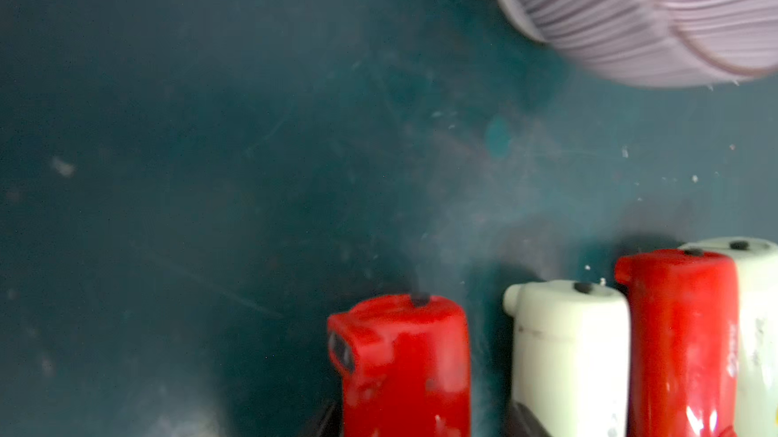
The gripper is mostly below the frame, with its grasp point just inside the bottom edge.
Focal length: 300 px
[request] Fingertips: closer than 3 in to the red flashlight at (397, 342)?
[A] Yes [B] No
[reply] [A] Yes
